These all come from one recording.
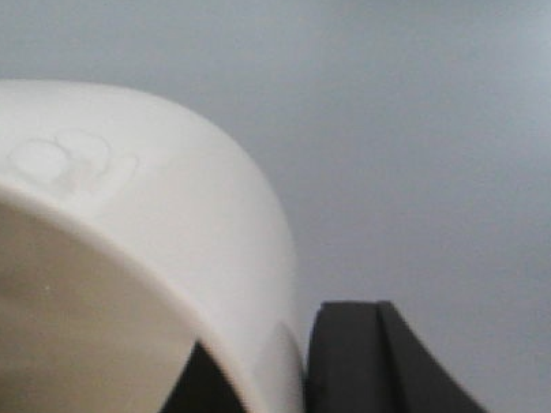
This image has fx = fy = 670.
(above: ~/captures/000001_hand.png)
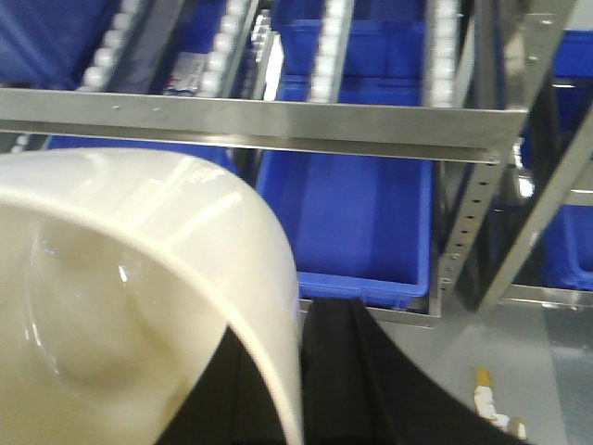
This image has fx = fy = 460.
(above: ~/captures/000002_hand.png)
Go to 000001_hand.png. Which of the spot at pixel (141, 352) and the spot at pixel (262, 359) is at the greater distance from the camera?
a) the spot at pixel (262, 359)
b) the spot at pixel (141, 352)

b) the spot at pixel (141, 352)

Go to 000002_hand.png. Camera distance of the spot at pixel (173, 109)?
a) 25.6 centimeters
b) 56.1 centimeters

b) 56.1 centimeters

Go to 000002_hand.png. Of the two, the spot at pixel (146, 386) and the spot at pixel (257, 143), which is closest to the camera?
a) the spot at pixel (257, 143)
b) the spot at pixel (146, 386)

b) the spot at pixel (146, 386)

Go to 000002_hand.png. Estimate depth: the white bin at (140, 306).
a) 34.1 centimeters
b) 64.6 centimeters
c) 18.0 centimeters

c) 18.0 centimeters

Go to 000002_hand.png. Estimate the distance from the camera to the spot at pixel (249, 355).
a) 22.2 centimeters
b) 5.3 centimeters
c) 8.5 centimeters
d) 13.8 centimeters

c) 8.5 centimeters

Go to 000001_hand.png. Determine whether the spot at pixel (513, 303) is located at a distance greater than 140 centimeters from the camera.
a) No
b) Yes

a) No

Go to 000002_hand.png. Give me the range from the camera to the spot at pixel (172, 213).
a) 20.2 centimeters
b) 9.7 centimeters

b) 9.7 centimeters

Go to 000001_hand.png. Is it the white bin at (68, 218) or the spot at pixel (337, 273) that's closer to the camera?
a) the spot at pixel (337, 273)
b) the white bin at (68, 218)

b) the white bin at (68, 218)

